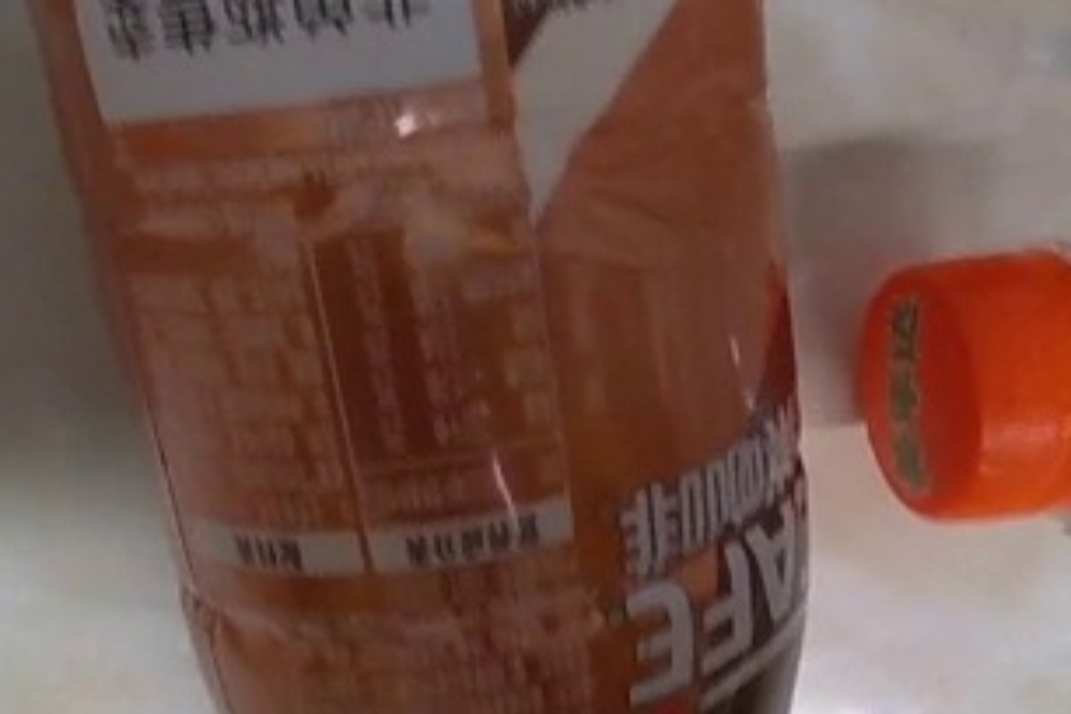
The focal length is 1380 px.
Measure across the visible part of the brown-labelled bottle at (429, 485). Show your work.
Actual size ≈ 5.1 cm
Edge pixels: (172, 531), (800, 421)
Size in pixels = √((800 - 172)² + (531 - 421)²) = 638 px
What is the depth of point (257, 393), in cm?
9.5
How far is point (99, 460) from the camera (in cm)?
14.4
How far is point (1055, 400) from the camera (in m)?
0.14
